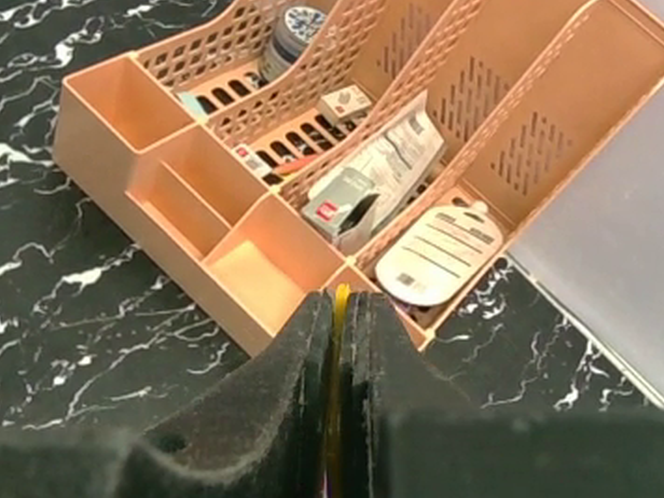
Prompt: Give me the depth of the point at [8, 27].
Options: 67.2 centimeters | 19.5 centimeters | 124.8 centimeters | 36.2 centimeters
Response: 67.2 centimeters

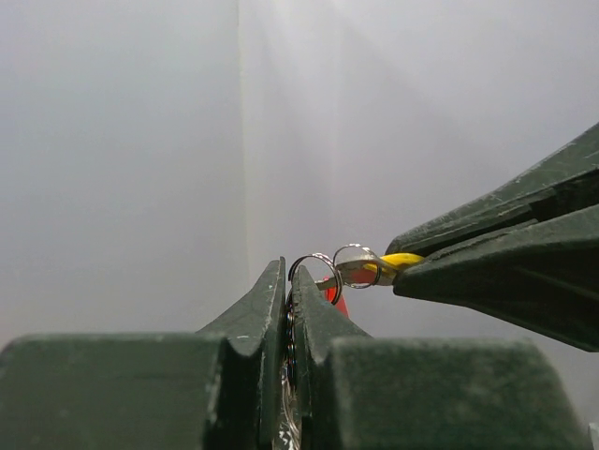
Prompt: Give me the depth of the point at [479, 251].
Options: 11.2 centimeters | 33.5 centimeters | 6.5 centimeters | 19.4 centimeters
Response: 11.2 centimeters

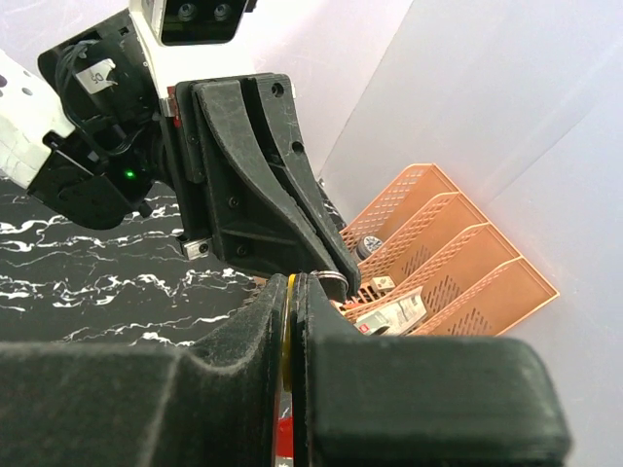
Prompt: Give me the depth of the point at [473, 167].
Options: 125.0 centimeters | 73.7 centimeters
Response: 73.7 centimeters

